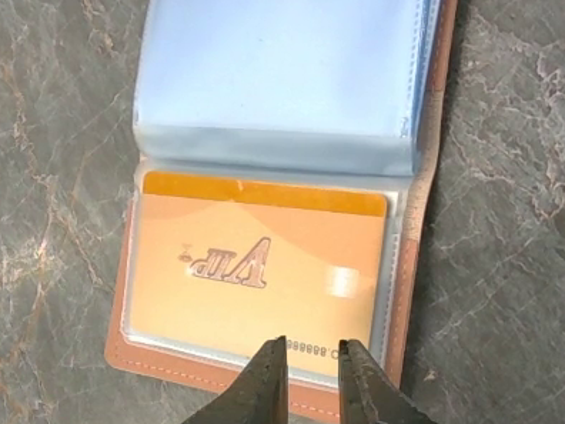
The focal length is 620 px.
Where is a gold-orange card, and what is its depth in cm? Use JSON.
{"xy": [256, 251], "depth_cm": 18.8}
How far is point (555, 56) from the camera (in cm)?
16.3
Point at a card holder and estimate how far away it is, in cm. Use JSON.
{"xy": [284, 50], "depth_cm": 17.8}
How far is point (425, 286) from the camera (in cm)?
18.1
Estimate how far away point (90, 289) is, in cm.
23.1
